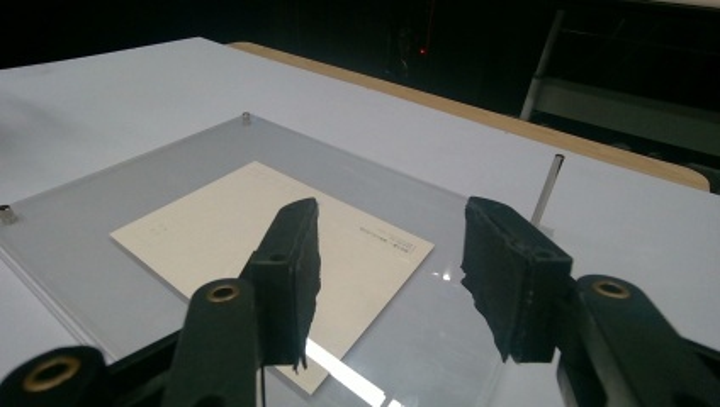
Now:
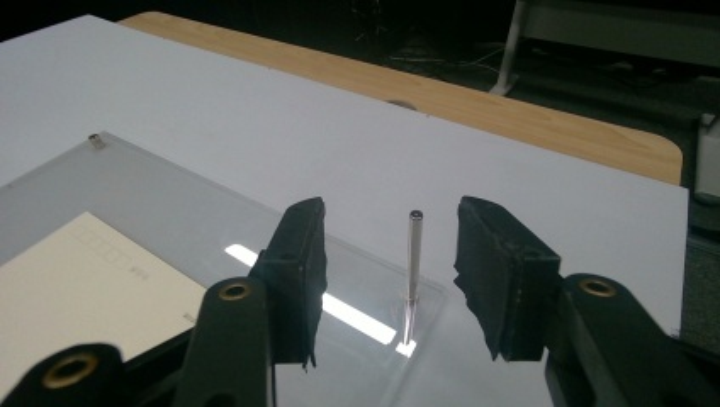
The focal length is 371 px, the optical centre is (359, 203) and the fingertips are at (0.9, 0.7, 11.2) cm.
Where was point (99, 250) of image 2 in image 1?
[275, 185]
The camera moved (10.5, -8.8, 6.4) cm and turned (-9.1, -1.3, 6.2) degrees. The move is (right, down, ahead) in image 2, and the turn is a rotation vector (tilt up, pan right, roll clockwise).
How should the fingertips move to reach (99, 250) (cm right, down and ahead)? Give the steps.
Match in image 1: (275, 185)
Lens distortion: small
With the camera's turn undone = (275, 185) rotated by (9.1, 1.3, -6.2) degrees = (278, 134)
Disparity in x = 278 − 99 = 179 px
Pixels from centre = 278 − 359 = -81 px
Depth = (focal length × move right − pixels from centre × move ahead) / disparity = (371 × 10.5 − (-81) × 6.4) / 179 = (3895.5 − (-518.4)) / 179 = 4413.9 / 179 = 24.7 cm
Right of the camera ≈ -17.5 cm
Down from the camera ≈ 3.2 cm
Offset = (right, down, depth) − fingertips = (-17.5, 3.2, 24.7) − (0.9, 0.7, 11.2) = (-18.4, 2.5, 13.5) cm
Between the fingers? no
